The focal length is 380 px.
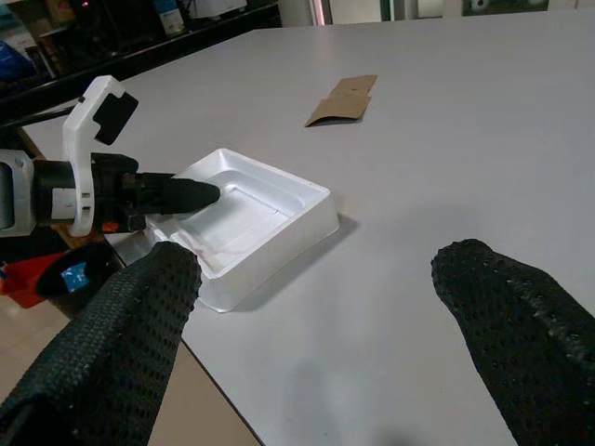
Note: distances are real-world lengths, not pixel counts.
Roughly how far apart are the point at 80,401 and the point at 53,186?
0.25m

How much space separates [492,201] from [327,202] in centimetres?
11.0

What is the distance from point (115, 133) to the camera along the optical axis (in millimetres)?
284

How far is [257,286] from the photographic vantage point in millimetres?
241

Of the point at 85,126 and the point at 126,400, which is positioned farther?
the point at 85,126

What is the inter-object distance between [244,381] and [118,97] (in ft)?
0.71

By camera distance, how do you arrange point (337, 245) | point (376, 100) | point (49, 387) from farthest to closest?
point (376, 100) > point (337, 245) > point (49, 387)

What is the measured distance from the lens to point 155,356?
7.5cm

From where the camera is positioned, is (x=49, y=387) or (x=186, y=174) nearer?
(x=49, y=387)

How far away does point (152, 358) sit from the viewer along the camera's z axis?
0.07 metres

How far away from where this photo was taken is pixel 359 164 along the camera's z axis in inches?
13.15

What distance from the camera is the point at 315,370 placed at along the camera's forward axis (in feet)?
0.61

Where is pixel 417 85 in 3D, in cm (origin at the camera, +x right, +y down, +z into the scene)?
(14.9, -16.0, 45.6)

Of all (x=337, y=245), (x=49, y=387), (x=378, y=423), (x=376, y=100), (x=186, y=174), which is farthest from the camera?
(x=376, y=100)

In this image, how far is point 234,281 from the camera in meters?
0.23

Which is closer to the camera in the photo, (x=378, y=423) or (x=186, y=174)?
(x=378, y=423)

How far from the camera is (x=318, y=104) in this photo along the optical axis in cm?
48.6

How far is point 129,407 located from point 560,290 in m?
0.08

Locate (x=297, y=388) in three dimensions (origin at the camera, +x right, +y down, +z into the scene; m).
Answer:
(0.002, 0.080, 0.178)

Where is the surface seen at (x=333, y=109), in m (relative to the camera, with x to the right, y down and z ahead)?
(0.046, -0.132, 0.455)

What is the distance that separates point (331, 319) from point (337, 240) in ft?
0.22

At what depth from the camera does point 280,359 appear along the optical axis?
195mm

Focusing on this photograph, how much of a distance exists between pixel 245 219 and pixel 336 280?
0.11 meters
